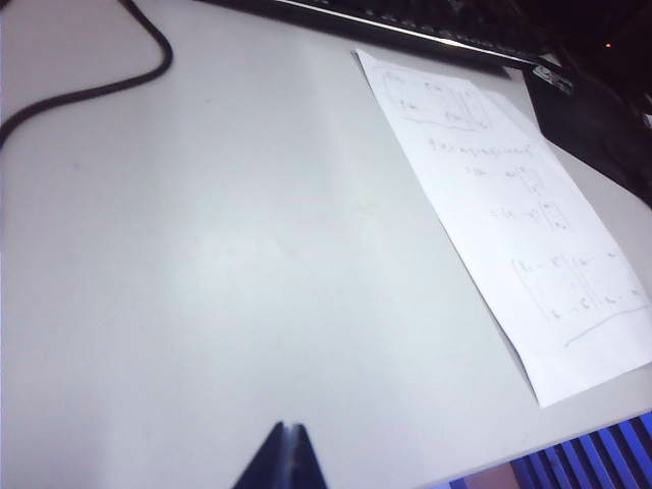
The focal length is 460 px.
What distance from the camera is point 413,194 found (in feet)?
1.010

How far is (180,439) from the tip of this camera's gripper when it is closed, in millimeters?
82

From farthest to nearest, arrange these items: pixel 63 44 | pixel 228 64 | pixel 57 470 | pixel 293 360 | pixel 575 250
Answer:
pixel 575 250 → pixel 228 64 → pixel 63 44 → pixel 293 360 → pixel 57 470

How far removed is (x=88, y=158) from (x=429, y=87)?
11.88 inches

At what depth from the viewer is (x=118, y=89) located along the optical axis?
0.760 ft

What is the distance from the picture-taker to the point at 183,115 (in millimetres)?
244

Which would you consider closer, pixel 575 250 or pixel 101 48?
pixel 101 48

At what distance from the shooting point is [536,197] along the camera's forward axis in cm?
39.5

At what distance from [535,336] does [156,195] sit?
23.2 centimetres

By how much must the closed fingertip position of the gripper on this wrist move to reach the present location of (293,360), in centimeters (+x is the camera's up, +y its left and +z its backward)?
(-1.1, 0.8, -10.1)

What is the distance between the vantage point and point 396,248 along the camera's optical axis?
0.270m

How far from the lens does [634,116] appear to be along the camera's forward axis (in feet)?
2.312

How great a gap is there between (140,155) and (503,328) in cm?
22.0

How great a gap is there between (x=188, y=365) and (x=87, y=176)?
0.302ft

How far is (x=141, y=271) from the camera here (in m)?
0.185

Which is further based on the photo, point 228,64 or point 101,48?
point 228,64

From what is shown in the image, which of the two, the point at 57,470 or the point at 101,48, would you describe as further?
the point at 101,48

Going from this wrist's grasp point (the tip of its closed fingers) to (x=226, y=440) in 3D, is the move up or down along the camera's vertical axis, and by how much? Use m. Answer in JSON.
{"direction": "down", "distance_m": 0.032}

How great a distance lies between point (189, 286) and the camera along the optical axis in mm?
192

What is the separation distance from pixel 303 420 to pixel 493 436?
0.103m

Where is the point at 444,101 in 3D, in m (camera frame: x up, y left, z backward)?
(0.128, -0.098, -0.411)

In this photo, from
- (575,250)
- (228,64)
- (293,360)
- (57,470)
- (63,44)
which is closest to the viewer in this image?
(57,470)

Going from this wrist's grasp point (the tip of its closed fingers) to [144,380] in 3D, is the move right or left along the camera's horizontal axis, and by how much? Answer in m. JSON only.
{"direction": "left", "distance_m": 0.058}

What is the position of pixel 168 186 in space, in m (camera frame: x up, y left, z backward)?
(0.027, 0.077, -0.214)

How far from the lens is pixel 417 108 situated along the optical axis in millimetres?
378

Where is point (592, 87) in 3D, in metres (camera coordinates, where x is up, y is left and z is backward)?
(0.232, -0.377, -0.680)

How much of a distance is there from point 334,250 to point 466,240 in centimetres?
10.9
